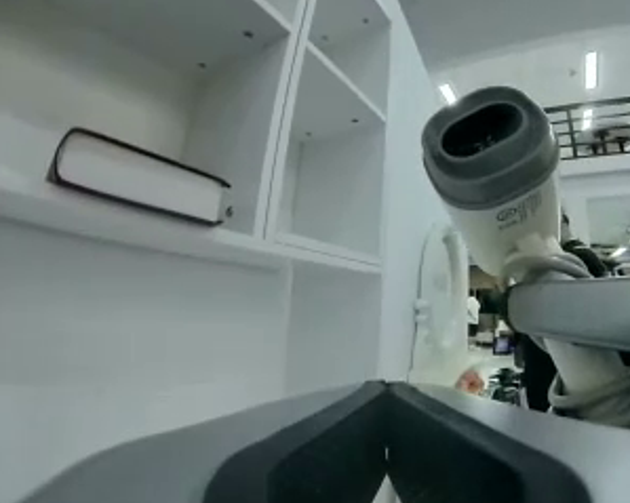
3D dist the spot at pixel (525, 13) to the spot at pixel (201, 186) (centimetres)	556.0
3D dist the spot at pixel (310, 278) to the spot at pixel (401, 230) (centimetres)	62.1
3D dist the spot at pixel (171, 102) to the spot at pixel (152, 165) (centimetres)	32.9
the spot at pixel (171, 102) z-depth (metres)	0.523
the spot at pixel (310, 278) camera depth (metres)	0.710
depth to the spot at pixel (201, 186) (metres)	0.311
